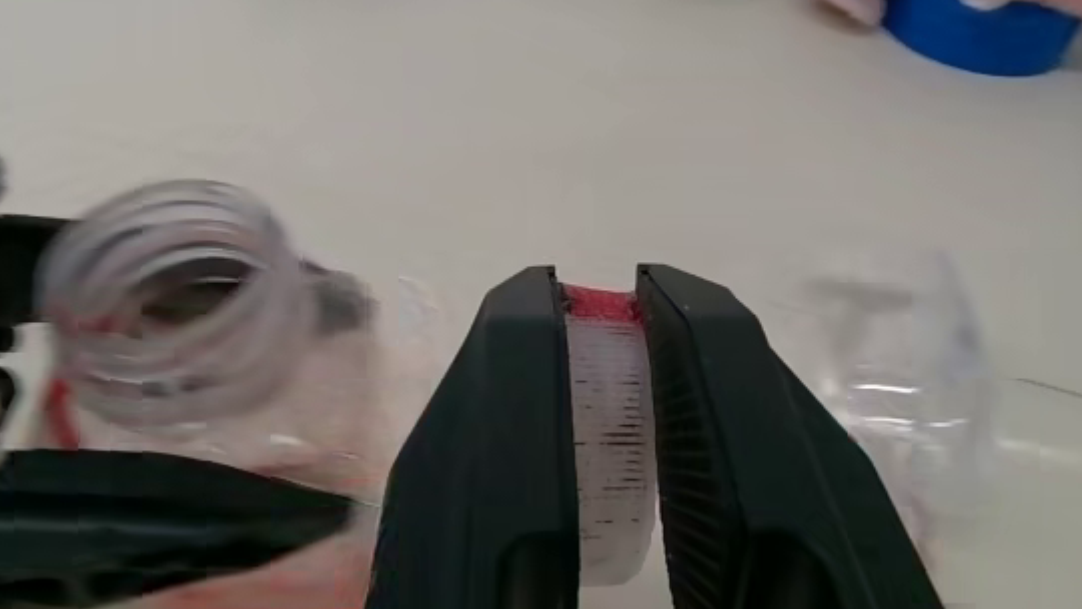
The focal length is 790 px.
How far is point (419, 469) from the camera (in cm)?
6.5
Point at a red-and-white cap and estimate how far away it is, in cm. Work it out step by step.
Pixel: (604, 419)
Opposite edges: (601, 292), (623, 582)
Size in the image = sqrt((623 - 601)^2 + (582 - 292)^2) = 291 px
Actual size ≈ 3.3 cm
Distance = focal length * actual size / size in the image = 790 * 3.3 / 291 = 9.0 cm
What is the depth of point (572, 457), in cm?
6.3
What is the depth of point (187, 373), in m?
0.113
